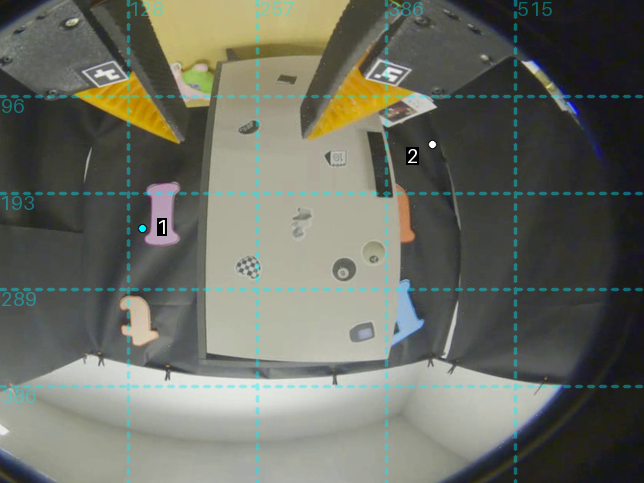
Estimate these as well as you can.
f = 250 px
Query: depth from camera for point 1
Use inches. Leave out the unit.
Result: 32.7
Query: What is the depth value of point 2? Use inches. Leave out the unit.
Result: 45.1
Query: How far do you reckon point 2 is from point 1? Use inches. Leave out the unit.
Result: 59.4
